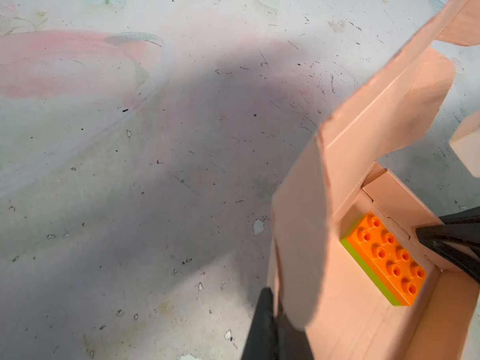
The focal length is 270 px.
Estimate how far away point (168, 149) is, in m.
0.237
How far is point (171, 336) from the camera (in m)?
0.179
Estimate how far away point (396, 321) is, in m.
0.215
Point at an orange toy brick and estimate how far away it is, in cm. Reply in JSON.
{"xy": [396, 273], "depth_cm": 21.3}
